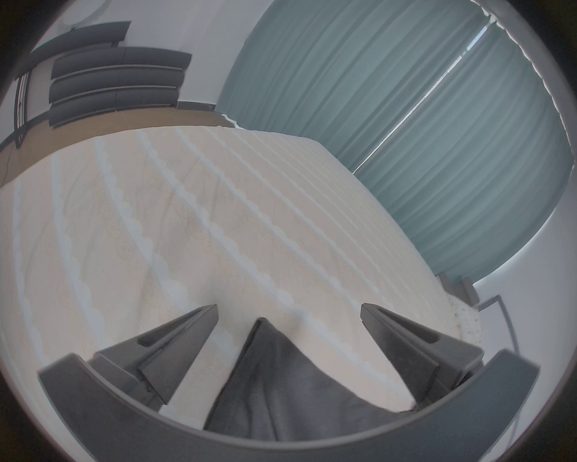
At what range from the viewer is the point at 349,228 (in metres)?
0.383

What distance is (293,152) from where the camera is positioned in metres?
0.506

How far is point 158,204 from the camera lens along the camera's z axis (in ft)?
0.488

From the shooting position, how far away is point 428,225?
104.3 centimetres

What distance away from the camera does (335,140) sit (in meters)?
1.146

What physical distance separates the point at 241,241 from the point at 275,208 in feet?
0.321

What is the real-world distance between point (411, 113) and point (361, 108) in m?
0.375

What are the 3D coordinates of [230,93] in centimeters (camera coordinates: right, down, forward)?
(-62.8, -151.5, 132.1)

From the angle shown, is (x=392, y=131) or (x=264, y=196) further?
(x=392, y=131)

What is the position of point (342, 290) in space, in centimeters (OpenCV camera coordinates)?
(8.8, 9.5, 23.5)

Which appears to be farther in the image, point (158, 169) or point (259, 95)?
point (259, 95)

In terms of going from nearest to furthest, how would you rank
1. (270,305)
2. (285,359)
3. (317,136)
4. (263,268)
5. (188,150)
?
(285,359), (270,305), (263,268), (188,150), (317,136)

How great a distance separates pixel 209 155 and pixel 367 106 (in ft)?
4.168

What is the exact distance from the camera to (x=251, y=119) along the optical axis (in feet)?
4.632

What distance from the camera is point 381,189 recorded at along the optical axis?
3.695 feet

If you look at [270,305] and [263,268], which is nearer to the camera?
[270,305]

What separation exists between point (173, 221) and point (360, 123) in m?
1.354

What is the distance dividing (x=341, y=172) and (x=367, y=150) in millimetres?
581

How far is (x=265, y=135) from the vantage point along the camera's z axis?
18.49 inches

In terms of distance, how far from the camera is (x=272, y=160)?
1.234ft

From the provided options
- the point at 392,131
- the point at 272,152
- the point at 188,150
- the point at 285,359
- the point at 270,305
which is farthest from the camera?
the point at 392,131

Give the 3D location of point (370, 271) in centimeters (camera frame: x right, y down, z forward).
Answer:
(18.4, 9.0, 32.0)

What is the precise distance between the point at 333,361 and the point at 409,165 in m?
1.335
